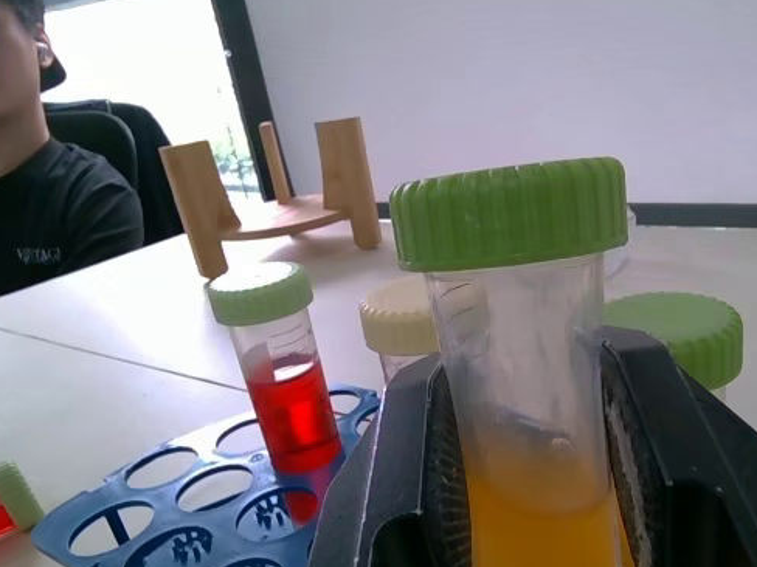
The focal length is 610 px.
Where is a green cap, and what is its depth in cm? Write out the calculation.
Position in the image: (512, 216)
Edge pixels: (394, 230), (625, 201)
Apparent size = sqrt((625 - 394)^2 + (230 - 201)^2) = 233 px
Actual size: about 3.1 cm
Depth = focal length * actual size / apparent size = 610 * 3.1 / 233 = 8.1 cm
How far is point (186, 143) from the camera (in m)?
0.595
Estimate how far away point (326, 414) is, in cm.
23.2
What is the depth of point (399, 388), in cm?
8.9
